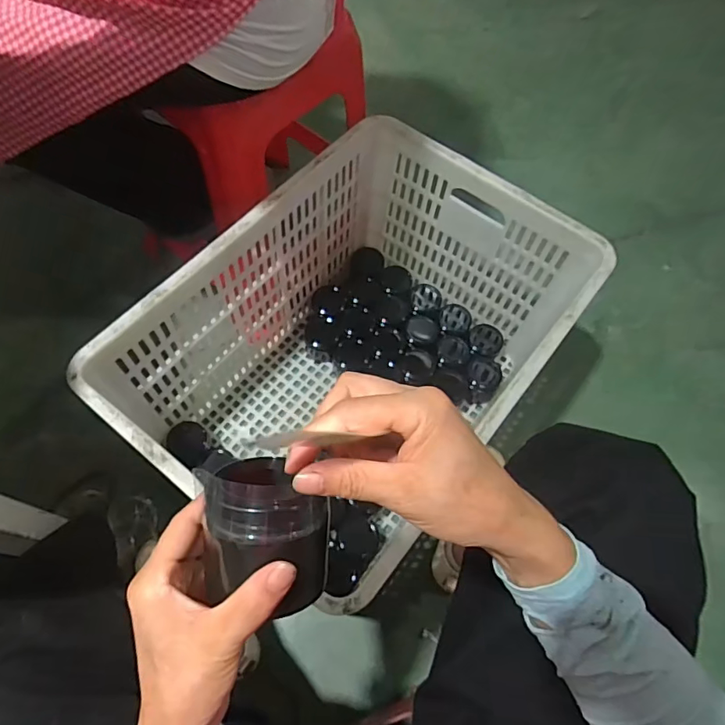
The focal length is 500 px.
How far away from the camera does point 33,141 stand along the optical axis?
2.005ft

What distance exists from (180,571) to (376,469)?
12.4 centimetres

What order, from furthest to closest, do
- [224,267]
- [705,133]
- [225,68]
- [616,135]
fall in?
[705,133] > [616,135] > [224,267] > [225,68]

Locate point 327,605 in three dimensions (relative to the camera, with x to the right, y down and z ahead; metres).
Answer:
(-0.033, 0.231, 0.474)

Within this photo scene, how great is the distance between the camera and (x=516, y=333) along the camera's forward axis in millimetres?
942

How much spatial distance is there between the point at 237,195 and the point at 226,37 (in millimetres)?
209

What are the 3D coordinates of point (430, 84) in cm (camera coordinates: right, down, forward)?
(18.6, -76.9, 142.0)

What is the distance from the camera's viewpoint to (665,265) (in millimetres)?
1083

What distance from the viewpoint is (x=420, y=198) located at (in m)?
0.840

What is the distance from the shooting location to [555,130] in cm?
118.7

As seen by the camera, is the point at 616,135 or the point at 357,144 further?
the point at 616,135

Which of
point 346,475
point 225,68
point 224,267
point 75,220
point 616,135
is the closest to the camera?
point 346,475

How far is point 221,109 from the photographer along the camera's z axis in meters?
0.625

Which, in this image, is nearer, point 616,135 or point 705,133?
point 616,135

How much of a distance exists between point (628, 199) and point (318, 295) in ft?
2.379

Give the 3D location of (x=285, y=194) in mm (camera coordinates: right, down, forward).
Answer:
(-107, -231, 698)

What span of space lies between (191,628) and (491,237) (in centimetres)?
71.0

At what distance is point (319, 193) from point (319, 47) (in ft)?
0.621

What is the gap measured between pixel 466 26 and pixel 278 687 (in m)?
1.551

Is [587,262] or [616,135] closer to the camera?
[587,262]

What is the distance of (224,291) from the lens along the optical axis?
2.380 feet

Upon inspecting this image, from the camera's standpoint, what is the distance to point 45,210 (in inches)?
38.66

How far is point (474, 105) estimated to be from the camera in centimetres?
134.9
